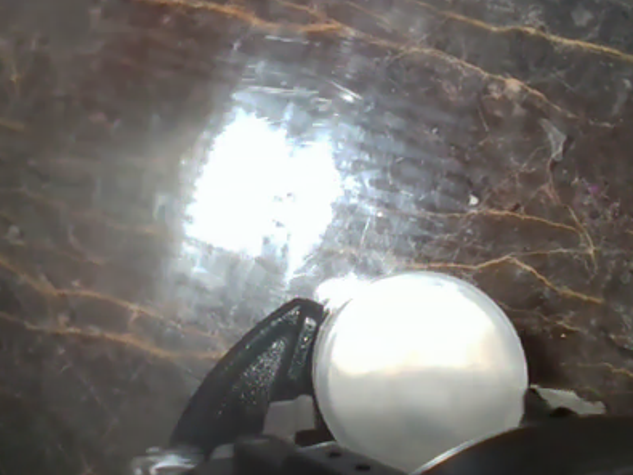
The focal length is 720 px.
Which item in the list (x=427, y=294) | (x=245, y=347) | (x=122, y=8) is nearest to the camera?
(x=427, y=294)

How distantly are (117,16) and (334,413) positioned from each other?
202 mm

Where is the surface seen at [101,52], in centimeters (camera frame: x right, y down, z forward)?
(-9.3, -8.0, 31.2)

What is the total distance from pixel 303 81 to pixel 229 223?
0.070 meters

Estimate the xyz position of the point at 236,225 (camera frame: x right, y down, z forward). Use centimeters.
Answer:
(-3.4, -0.5, 30.9)

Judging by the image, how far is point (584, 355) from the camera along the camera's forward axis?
31.3 cm

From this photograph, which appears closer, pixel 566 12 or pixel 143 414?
pixel 143 414

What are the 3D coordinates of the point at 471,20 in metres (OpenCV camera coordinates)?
(0.068, -0.095, 0.322)

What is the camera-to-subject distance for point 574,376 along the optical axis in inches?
12.29

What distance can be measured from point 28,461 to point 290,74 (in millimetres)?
197

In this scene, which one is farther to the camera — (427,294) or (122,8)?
(122,8)

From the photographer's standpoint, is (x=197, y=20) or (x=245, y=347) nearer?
(x=245, y=347)

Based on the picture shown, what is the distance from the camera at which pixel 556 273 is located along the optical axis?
0.315 m

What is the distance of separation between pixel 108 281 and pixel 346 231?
0.104m

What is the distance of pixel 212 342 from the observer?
0.305 m

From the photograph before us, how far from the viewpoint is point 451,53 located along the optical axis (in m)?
0.320

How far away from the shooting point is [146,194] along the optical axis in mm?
308

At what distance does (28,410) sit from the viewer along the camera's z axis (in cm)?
29.8

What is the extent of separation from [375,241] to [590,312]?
9.6 cm

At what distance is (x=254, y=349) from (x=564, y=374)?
0.435 ft

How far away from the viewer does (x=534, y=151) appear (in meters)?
0.319

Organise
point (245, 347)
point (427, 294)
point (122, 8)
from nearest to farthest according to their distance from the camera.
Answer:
1. point (427, 294)
2. point (245, 347)
3. point (122, 8)

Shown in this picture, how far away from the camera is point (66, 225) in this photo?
0.305 m
